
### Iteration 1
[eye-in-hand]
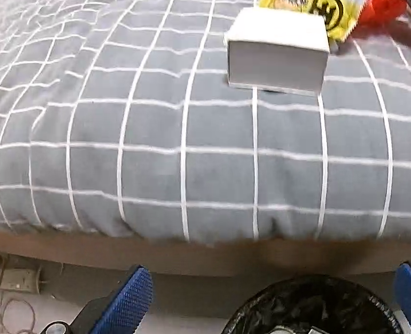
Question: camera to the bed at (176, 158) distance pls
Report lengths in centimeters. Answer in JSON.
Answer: {"value_cm": 20.3}


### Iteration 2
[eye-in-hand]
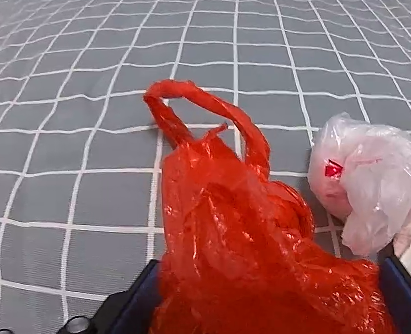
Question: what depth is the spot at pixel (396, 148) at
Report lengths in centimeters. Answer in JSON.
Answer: {"value_cm": 10.9}

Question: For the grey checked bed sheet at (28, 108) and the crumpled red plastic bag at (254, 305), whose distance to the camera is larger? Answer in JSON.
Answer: {"value": "grey checked bed sheet"}

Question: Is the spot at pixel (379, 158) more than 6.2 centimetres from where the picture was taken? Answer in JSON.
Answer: {"value": true}

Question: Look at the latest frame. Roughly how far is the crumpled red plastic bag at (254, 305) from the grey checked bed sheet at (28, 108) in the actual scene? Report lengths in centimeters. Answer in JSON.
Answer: {"value_cm": 23.3}

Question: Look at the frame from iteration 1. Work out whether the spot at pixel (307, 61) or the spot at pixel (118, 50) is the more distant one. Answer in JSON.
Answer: {"value": "spot at pixel (118, 50)"}

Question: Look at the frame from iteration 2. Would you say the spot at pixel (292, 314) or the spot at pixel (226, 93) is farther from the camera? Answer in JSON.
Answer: {"value": "spot at pixel (226, 93)"}

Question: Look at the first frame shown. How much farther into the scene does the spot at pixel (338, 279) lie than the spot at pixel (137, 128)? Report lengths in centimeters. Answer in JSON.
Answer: {"value_cm": 15.4}

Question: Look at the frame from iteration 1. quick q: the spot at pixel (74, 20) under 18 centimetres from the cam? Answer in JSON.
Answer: {"value": false}

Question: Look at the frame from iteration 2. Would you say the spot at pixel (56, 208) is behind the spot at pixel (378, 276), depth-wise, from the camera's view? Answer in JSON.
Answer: {"value": true}

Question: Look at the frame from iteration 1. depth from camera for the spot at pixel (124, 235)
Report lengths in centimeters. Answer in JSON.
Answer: {"value_cm": 23.0}

